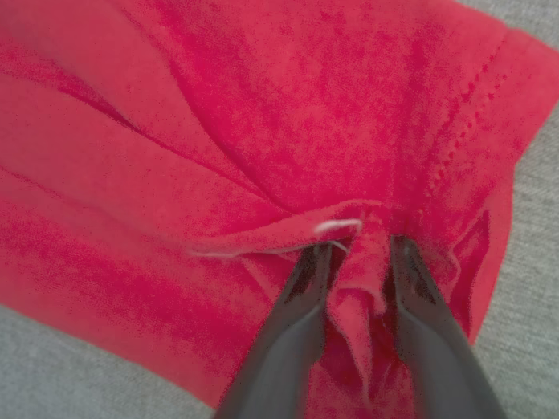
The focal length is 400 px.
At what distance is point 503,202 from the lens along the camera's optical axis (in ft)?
0.290

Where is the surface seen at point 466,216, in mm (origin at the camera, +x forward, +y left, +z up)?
(88, -44, -2)

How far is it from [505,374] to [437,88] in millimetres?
75

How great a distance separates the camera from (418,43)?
93mm

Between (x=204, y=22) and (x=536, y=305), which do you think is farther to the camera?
(x=204, y=22)

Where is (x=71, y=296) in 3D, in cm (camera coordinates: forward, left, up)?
(13.3, 6.4, -2.7)

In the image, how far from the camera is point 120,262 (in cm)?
12.8

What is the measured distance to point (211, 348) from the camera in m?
0.116

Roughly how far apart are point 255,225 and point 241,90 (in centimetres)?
3.8

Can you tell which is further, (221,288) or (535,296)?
(221,288)

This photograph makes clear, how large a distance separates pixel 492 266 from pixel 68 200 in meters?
0.124

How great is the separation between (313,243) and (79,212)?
0.255ft

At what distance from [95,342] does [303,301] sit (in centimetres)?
8.3

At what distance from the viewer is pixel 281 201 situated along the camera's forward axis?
0.359 ft

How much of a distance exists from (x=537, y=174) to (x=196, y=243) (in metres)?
0.091

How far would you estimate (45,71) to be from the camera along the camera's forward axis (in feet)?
0.449

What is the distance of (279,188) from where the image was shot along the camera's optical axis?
0.359ft

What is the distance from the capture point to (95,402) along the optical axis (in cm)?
13.5

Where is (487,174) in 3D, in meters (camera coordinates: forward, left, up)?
(0.086, -0.048, 0.008)

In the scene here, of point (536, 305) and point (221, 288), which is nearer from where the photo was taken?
point (536, 305)

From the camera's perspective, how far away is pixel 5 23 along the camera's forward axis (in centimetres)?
13.7
